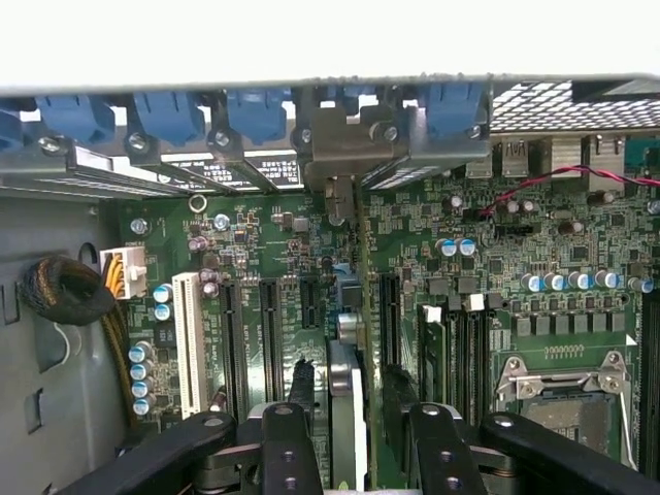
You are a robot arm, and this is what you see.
Operator: How far is the spot at pixel <608, 112> from me, looking through this camera, in m? Format: JSON
Robot: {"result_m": 0.145}
Operator: Checking: how far is the spot at pixel <241, 94> from my camera right now, in m? Format: JSON
Robot: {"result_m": 0.083}
Operator: Who is nearer to the camera, the spot at pixel <178, 94> or the spot at pixel <189, 336>? Format: JSON
Robot: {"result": "spot at pixel <178, 94>"}
Operator: How much greater is the camera distance to the spot at pixel <386, 323> than to the spot at pixel <188, 94>, in m? Format: JSON
Robot: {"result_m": 0.127}
